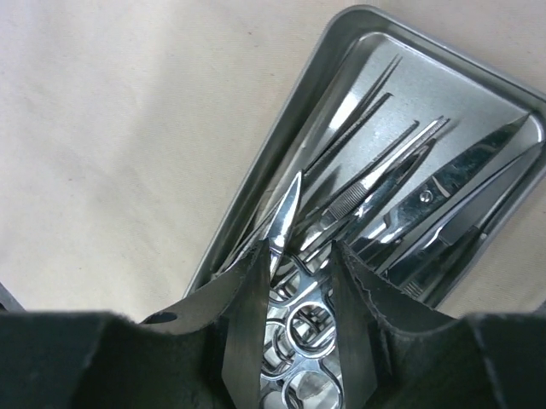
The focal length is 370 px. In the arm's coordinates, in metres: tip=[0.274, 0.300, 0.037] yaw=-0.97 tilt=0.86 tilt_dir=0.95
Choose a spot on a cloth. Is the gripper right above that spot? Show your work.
Cloth: at (115, 97)
Going straight down, the gripper lands at: (319, 237)
Error right in the image ≈ -0.122 m
Error up in the image ≈ 0.073 m
Image right, in the arm's axes = (cos(yaw), sin(yaw)) = (cos(-0.97), sin(-0.97)) = (0.565, -0.825)
Image up, in the arm's axes = (-sin(yaw), cos(yaw)) = (0.825, 0.565)
Move = error right × image right + error up × image up = -0.122 × (0.565, -0.825) + 0.073 × (0.825, 0.565) = (-0.009, 0.142) m
Target = tip + move = (0.274, 0.300) + (-0.009, 0.142) = (0.265, 0.442) m
Distance to move = √((-0.009)² + 0.142²) = 0.142 m
Lined up (within 0.02 m)? 0.142 ≥ 0.02, so no
